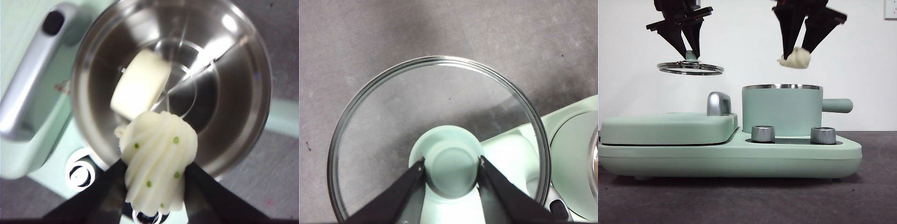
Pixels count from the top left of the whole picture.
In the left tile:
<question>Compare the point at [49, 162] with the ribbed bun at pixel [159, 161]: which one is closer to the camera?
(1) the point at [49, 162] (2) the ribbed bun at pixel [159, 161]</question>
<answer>(2)</answer>
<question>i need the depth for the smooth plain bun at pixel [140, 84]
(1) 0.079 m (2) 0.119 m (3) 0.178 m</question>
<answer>(3)</answer>
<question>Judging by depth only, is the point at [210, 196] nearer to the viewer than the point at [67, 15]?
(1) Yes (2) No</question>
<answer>(1)</answer>
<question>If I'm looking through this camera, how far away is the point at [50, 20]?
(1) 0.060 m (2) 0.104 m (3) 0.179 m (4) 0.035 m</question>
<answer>(3)</answer>
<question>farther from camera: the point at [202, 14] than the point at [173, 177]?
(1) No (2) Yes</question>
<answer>(2)</answer>
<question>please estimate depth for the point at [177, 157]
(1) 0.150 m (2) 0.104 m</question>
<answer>(2)</answer>
